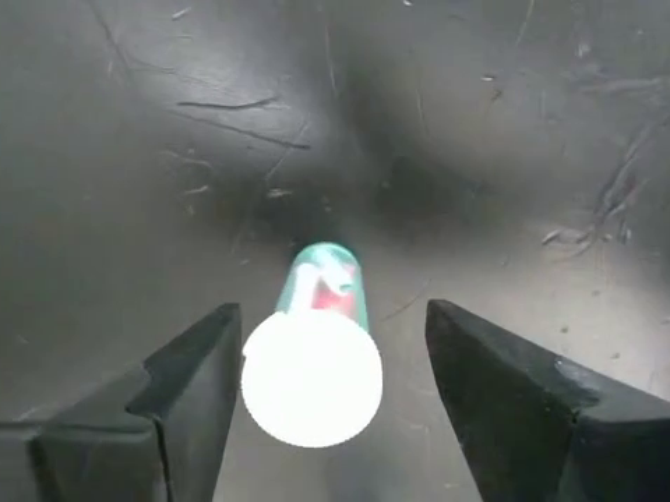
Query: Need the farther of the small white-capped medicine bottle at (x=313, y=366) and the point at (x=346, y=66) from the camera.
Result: point at (x=346, y=66)
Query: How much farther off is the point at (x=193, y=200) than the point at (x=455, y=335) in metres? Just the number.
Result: 0.055
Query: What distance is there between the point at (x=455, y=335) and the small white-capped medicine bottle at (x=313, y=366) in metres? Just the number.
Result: 0.029
